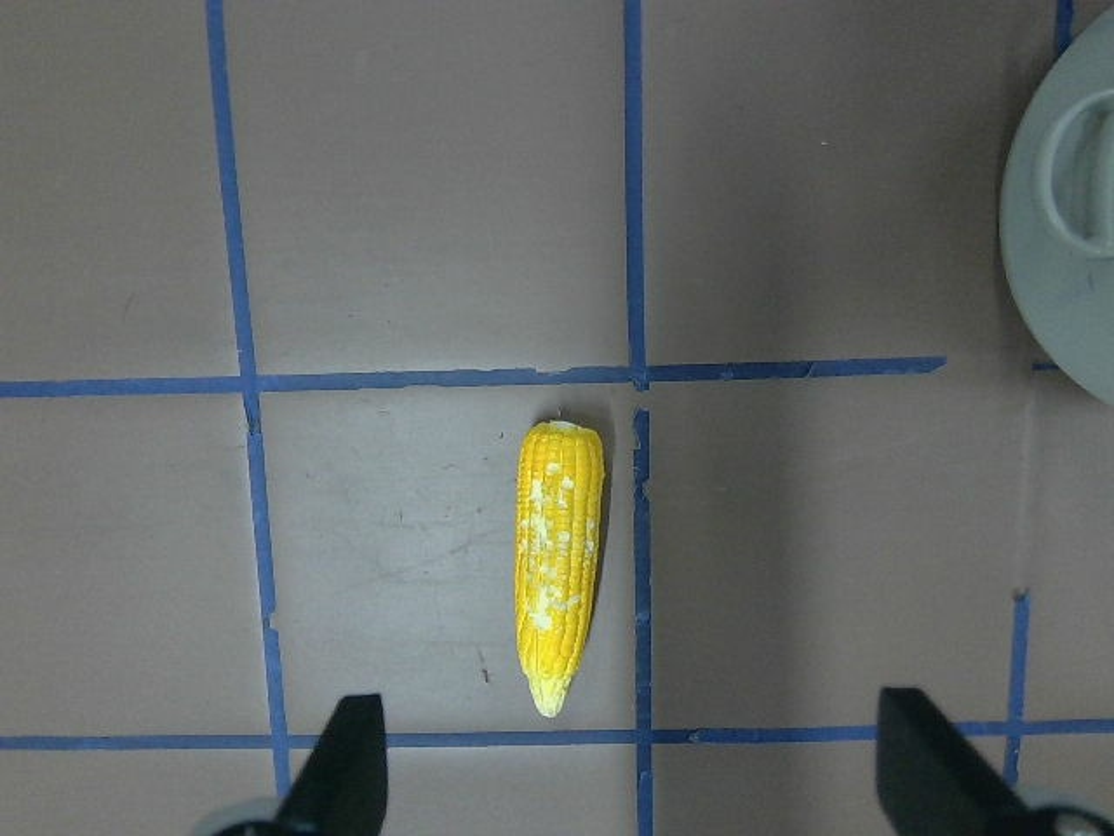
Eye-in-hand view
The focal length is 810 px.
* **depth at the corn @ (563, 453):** 450 millimetres
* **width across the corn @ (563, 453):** 47 millimetres
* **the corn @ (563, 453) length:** 173 millimetres
